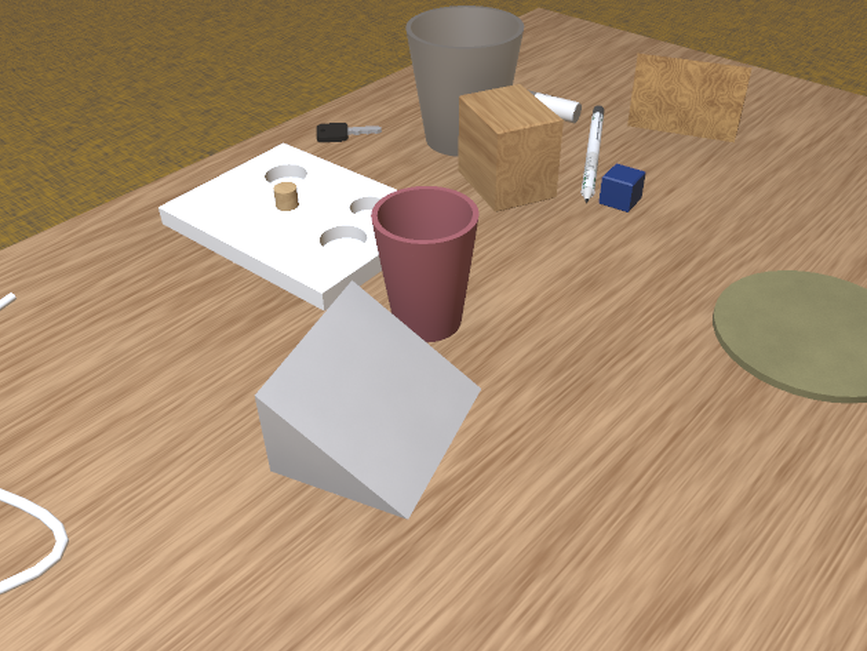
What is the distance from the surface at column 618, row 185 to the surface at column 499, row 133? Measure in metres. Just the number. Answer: 0.078
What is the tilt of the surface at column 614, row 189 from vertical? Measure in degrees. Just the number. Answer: 0
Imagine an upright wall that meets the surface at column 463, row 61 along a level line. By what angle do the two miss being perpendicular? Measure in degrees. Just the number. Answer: 82
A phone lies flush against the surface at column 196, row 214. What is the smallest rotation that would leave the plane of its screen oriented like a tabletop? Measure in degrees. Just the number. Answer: 0
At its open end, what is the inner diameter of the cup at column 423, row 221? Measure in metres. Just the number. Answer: 0.043
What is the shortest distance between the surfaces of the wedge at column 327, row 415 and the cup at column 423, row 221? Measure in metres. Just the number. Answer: 0.015
